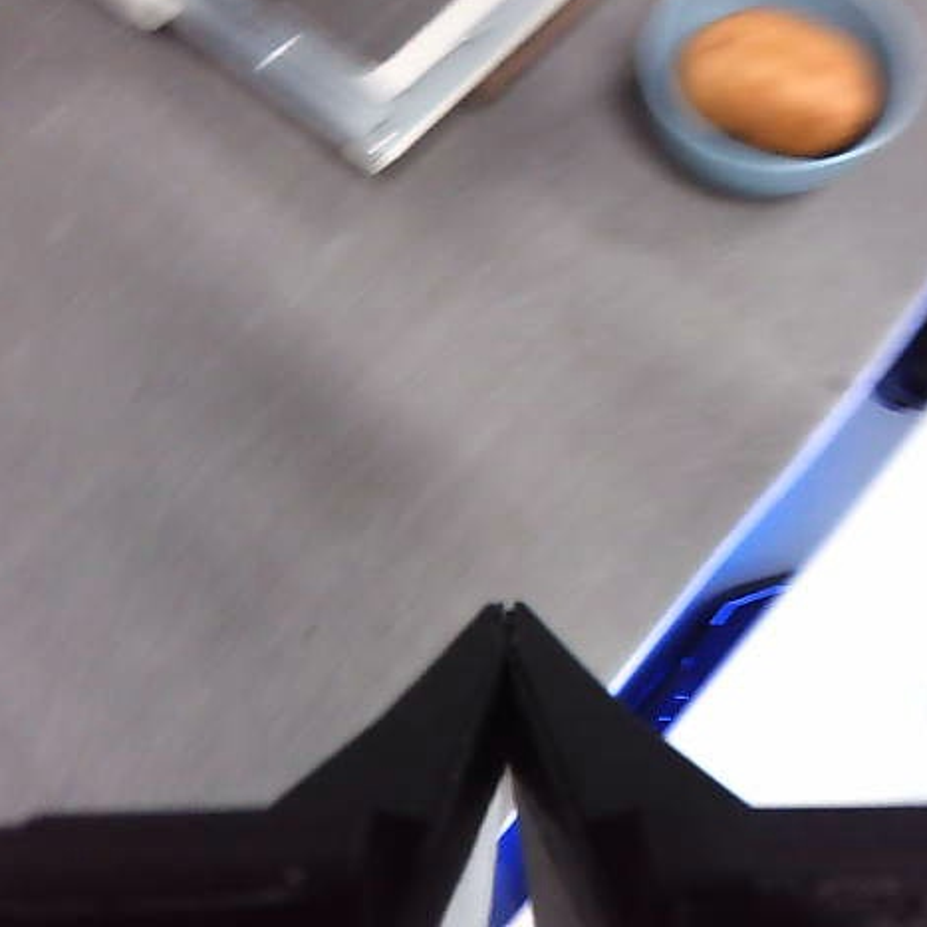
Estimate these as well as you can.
To point right at the blue bowl located at x=761, y=173, I need to shift 0.12 m right and 0.05 m up.
The remaining forward travel before the fingers are even with the blue bowl located at x=761, y=173 is 0.33 m.
